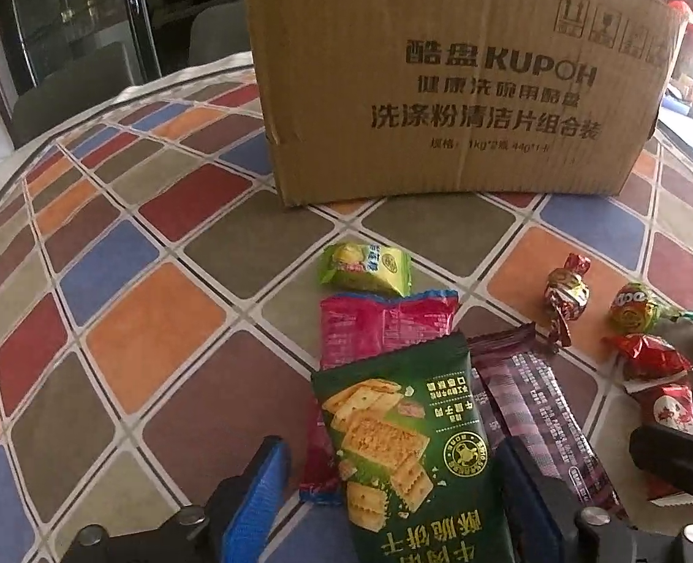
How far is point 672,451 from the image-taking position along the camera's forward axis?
7.8cm

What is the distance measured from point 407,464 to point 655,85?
239 mm

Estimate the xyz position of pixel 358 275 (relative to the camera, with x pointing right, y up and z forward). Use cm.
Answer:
(0.5, 0.3, 16.1)

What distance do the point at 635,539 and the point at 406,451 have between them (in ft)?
0.222

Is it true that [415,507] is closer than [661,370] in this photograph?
Yes

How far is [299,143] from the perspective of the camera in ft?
0.593

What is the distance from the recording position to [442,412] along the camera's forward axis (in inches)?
4.11

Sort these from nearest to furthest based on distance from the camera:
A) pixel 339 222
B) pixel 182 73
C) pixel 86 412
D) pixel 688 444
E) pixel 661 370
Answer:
pixel 688 444, pixel 661 370, pixel 86 412, pixel 339 222, pixel 182 73

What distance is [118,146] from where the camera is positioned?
35.2 centimetres

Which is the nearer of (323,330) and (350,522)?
(350,522)

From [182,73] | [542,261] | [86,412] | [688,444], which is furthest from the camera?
[182,73]

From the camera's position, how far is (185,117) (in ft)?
1.205

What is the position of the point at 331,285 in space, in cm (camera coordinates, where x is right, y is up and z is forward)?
(-0.7, -0.2, 17.5)

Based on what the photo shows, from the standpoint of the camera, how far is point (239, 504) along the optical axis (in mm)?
76

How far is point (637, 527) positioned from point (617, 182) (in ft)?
0.701

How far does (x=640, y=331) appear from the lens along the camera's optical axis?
12.9 cm

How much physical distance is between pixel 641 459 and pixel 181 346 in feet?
0.640

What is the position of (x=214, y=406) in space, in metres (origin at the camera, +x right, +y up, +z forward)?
(-0.054, -0.048, 0.139)

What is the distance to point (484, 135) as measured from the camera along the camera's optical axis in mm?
182

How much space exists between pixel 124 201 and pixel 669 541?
0.350 m

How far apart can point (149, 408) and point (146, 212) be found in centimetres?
15.5

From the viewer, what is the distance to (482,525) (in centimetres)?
8.5
